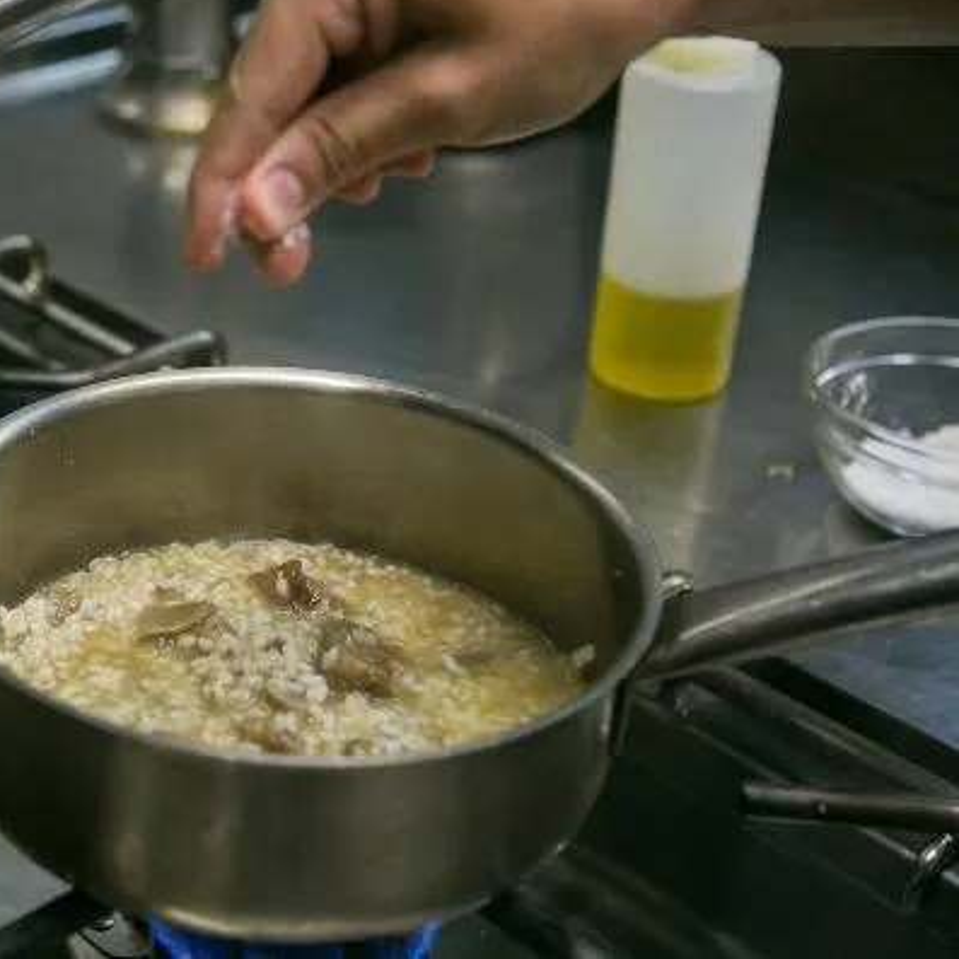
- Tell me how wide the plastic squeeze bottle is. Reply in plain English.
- To grasp the plastic squeeze bottle, the gripper must open about 0.053 metres.
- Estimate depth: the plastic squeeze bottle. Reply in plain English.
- From the lens, the plastic squeeze bottle is about 1.137 metres away.
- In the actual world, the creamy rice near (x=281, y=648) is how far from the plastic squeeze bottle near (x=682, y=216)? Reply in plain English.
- The estimated distance from the plastic squeeze bottle near (x=682, y=216) to the creamy rice near (x=281, y=648) is 0.309 metres.
